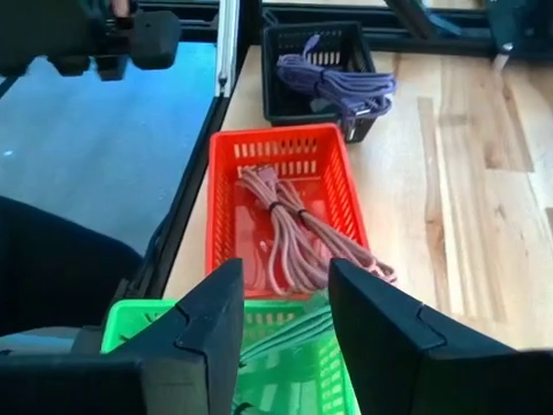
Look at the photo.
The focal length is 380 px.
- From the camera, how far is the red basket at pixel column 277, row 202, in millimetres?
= 298
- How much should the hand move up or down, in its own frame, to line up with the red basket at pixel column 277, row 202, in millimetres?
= 44 down
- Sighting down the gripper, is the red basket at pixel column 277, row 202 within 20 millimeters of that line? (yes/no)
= No.
